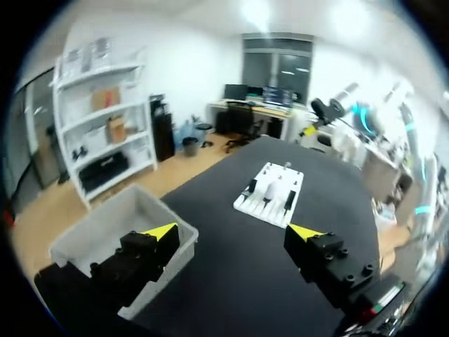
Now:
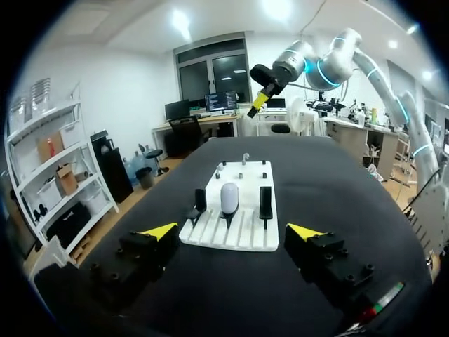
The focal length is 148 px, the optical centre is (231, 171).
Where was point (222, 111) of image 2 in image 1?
[277, 106]
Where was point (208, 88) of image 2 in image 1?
[268, 79]
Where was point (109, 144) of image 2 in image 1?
[164, 108]
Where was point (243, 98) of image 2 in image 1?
[299, 98]
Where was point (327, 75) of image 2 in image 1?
[367, 123]
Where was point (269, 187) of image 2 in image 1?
[295, 192]
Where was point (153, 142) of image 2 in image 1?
[205, 115]
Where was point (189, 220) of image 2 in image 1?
[242, 196]
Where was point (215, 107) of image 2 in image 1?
[272, 101]
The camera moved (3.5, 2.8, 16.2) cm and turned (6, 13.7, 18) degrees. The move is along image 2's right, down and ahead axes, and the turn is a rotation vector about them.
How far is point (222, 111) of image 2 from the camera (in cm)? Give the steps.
Match in image 1: (277, 106)
Lens distortion: too large to triangulate
Estimated depth ~ 255.6 cm
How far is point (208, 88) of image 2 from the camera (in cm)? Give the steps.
Match in image 1: (268, 79)
Lens distortion: too large to triangulate
Estimated depth ~ 284.2 cm
